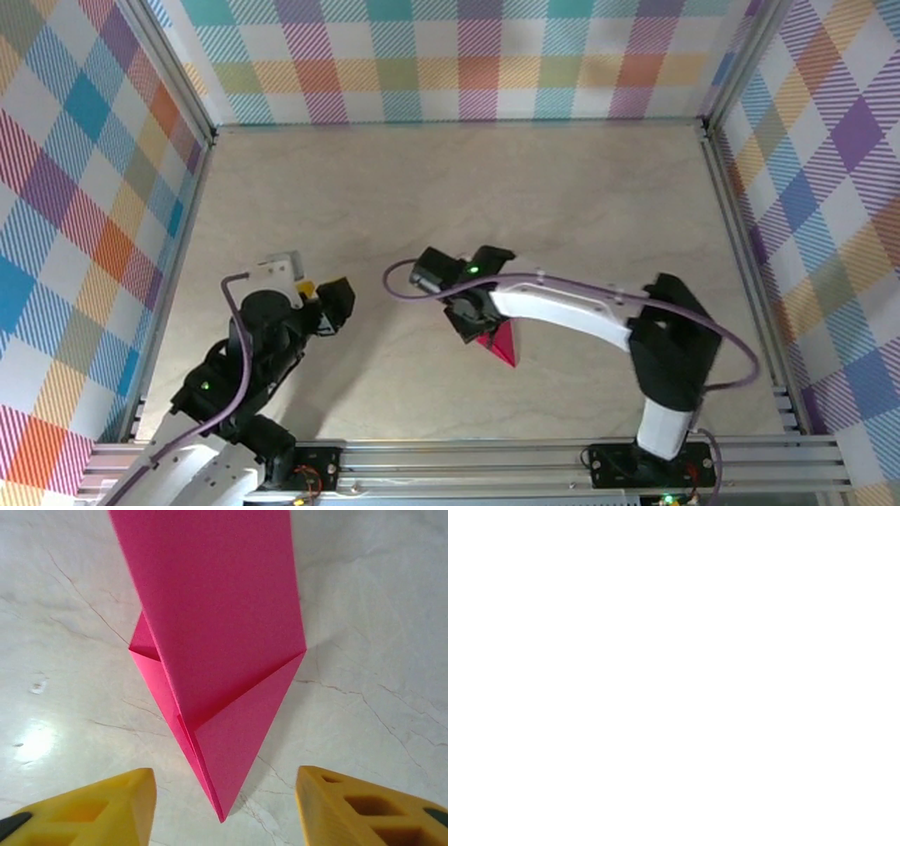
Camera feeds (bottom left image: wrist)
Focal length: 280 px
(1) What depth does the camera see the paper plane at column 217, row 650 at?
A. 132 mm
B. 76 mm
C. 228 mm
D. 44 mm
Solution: A.
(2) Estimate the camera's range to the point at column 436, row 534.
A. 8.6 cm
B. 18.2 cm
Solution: B.
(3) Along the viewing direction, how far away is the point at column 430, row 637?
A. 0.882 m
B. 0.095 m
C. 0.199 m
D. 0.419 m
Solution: C.
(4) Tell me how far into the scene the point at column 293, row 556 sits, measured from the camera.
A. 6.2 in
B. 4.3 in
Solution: A.
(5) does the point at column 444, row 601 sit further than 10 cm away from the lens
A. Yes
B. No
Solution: A.
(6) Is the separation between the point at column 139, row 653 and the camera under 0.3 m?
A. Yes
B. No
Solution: A.
